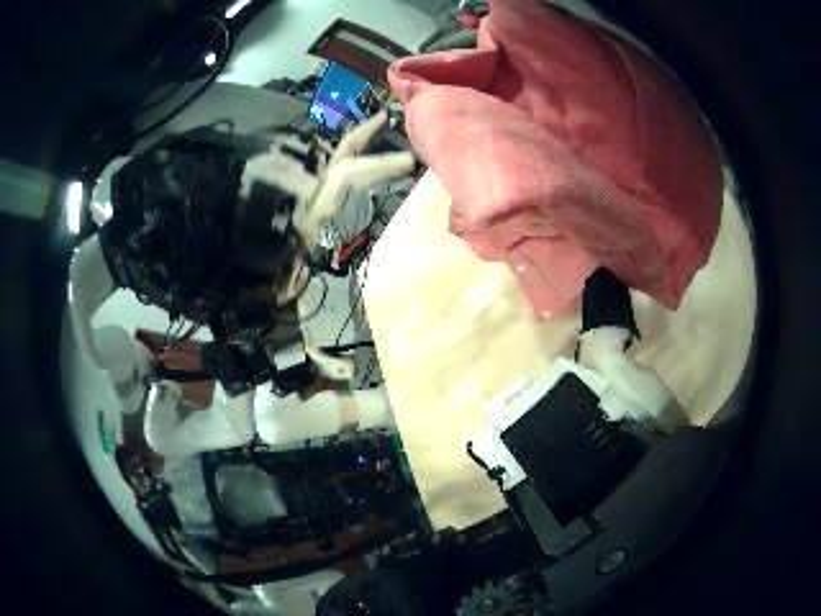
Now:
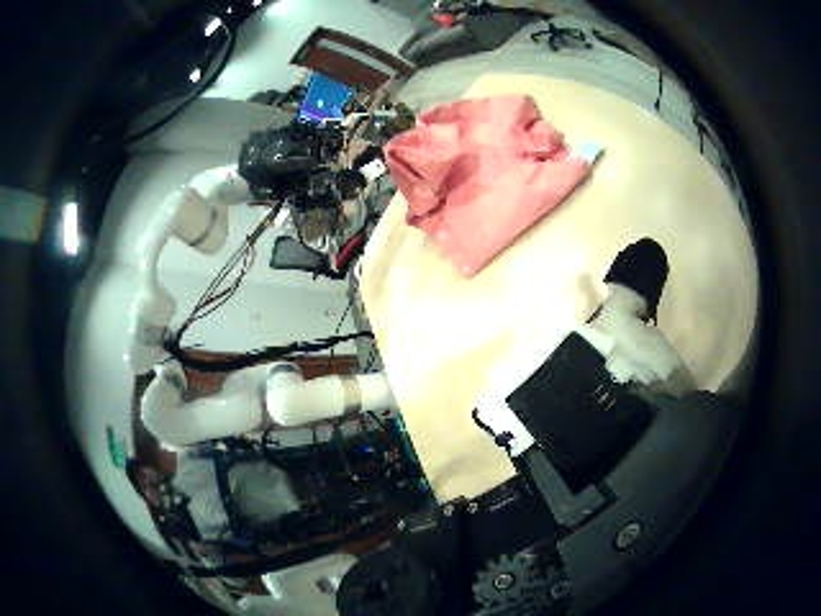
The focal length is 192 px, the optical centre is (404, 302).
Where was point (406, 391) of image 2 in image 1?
[405, 412]
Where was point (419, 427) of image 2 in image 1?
[417, 451]
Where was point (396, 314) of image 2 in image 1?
[400, 329]
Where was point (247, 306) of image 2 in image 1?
hidden
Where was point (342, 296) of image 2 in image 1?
[342, 293]
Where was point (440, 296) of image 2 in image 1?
[452, 318]
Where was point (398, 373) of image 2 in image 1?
[399, 393]
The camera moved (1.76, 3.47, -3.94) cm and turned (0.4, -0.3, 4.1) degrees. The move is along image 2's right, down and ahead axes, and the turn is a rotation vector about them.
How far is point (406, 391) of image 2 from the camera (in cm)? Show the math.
In image 1: (405, 412)
Lens distortion: too large to triangulate
Depth by eye: about 40.0 cm
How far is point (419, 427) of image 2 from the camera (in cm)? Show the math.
In image 1: (417, 451)
Lens distortion: too large to triangulate
Depth by eye: about 35.4 cm
